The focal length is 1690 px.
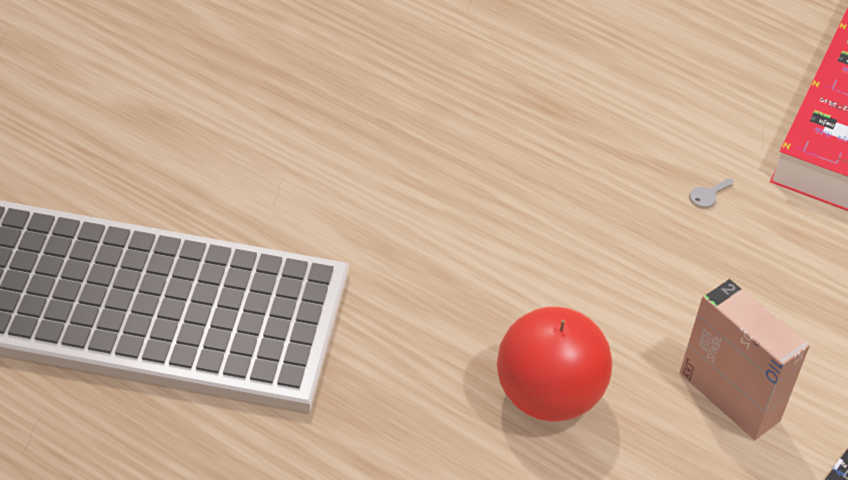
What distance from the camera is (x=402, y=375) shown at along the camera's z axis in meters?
1.19

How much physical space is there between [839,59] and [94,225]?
617 mm

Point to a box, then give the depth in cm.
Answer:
(743, 358), 113.4 cm

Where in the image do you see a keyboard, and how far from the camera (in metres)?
[165, 306], 1.189 metres

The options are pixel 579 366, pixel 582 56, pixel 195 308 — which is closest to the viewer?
pixel 579 366

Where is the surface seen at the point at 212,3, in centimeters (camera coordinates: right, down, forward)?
(-17.9, -20.1, 143.3)

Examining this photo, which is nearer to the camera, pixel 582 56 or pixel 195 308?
pixel 195 308

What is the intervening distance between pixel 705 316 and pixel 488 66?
1.156 ft

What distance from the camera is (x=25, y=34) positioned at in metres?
1.39

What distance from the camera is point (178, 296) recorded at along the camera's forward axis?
1196mm

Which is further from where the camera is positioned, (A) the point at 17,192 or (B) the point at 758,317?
(A) the point at 17,192

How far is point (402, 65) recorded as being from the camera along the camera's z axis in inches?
55.04

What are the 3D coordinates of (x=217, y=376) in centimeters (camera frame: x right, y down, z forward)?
(-14.1, 9.3, 115.6)

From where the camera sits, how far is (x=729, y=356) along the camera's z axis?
3.758ft

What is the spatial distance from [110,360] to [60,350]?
36 millimetres

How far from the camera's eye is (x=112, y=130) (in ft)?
4.35

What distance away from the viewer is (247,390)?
115.1 centimetres

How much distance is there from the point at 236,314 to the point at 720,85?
474 mm

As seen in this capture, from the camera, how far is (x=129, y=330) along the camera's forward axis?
1173mm
